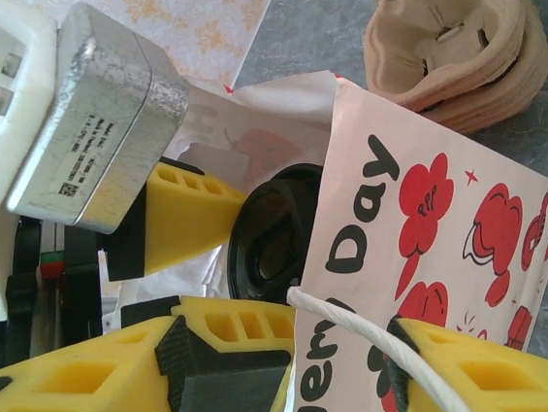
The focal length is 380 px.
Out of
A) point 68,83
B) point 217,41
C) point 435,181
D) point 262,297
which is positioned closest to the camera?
point 68,83

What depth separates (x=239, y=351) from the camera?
0.108m

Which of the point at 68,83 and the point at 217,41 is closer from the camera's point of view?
the point at 68,83

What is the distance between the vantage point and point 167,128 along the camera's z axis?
0.287ft

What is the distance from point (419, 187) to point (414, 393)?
3.10 inches

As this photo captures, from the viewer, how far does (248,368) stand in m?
0.104

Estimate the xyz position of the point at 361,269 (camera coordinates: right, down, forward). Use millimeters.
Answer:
(29, 21, 126)

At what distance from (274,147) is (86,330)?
0.108 metres

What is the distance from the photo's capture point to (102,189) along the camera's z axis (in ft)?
0.310

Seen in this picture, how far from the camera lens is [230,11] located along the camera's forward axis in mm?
646

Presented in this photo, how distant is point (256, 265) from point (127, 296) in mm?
70

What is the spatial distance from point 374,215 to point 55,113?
0.309ft

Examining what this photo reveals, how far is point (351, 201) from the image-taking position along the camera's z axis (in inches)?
4.66

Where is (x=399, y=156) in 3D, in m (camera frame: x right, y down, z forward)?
(0.043, -0.017, 0.127)

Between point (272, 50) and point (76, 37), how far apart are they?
1.746 ft

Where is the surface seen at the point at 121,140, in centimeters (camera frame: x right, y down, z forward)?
(-3.5, -1.5, 8.7)

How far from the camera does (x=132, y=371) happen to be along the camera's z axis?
67 mm

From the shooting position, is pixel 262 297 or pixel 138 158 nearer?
pixel 138 158

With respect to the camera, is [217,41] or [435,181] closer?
[435,181]

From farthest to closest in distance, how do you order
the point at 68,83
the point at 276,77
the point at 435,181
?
1. the point at 276,77
2. the point at 435,181
3. the point at 68,83

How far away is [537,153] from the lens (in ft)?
0.946

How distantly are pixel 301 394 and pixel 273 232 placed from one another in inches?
2.81

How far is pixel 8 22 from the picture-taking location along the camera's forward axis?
79 mm
